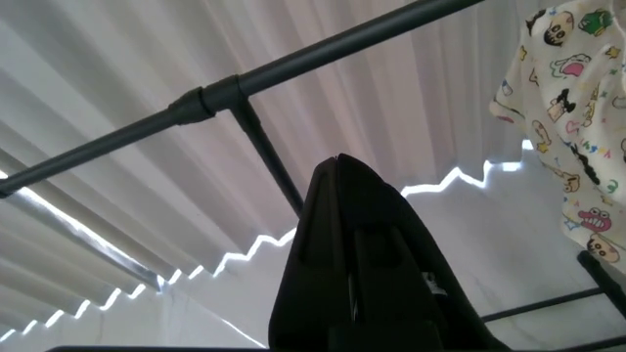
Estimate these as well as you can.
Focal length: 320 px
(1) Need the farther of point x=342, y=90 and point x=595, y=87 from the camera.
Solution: Point x=342, y=90.
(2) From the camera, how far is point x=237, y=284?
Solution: Around 154.9 centimeters.
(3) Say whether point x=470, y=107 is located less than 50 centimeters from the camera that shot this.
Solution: No.
